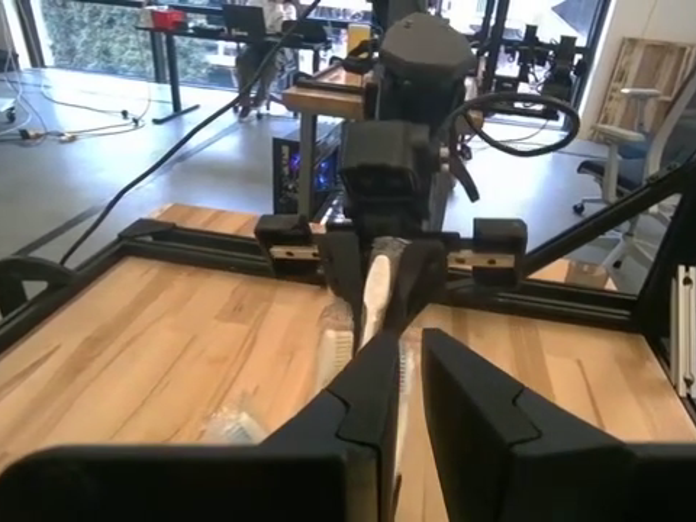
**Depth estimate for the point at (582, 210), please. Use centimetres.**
298.4 centimetres

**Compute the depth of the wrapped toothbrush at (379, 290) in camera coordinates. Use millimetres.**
286 millimetres

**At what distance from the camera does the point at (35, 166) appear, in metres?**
3.222 metres

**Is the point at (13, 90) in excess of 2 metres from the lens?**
yes

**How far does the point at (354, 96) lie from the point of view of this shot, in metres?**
1.783 metres

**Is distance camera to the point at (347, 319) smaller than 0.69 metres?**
yes

